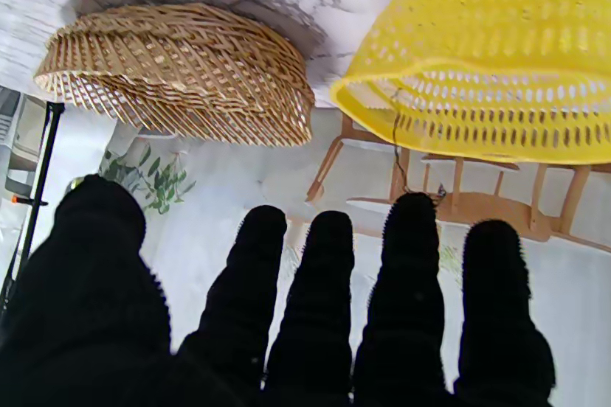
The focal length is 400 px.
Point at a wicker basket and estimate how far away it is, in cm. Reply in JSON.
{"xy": [181, 68], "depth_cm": 29.2}
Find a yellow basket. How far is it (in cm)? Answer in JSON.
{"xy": [552, 72], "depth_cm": 15.9}
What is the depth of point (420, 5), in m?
0.211
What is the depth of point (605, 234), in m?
0.611
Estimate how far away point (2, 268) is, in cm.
135.0
